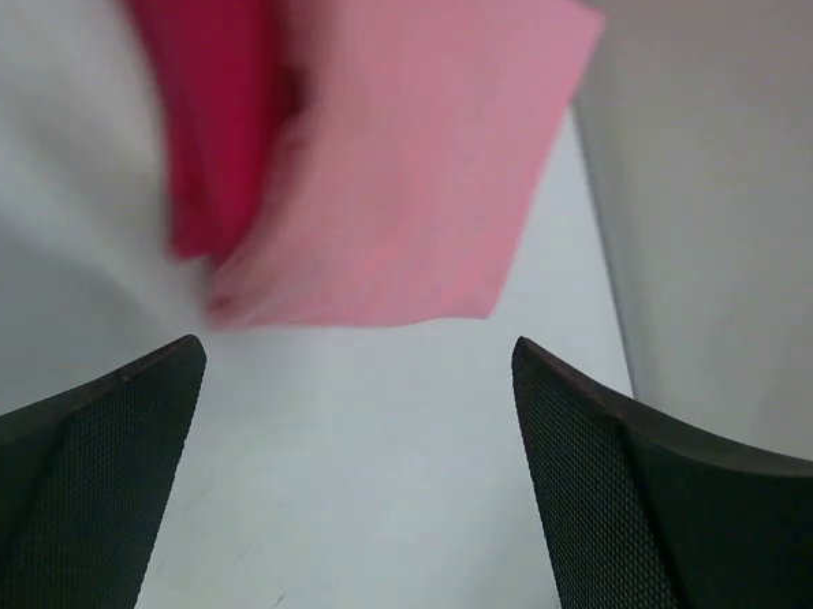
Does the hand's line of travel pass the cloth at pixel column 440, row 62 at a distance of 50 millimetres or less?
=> yep
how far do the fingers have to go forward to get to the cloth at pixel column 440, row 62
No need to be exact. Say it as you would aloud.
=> one hundred forty-four millimetres
